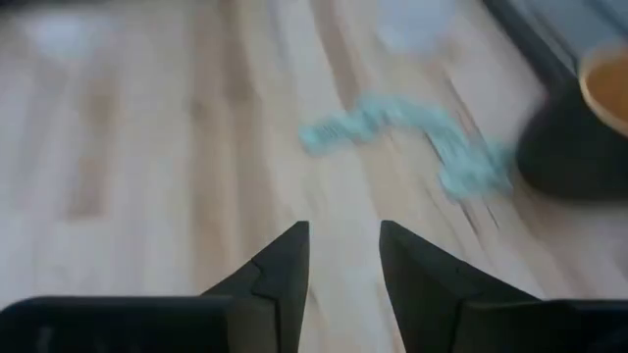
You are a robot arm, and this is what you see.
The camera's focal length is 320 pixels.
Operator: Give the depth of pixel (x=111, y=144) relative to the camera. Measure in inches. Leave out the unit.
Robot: 13.7
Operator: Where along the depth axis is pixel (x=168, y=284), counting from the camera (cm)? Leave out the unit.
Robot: 27.5
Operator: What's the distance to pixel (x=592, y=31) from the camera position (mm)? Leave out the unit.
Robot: 377
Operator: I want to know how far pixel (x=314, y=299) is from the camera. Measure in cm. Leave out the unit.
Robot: 26.3
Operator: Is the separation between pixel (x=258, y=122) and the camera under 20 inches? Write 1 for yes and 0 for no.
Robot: 1
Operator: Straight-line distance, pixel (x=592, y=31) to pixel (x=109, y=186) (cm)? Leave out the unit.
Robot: 57.3
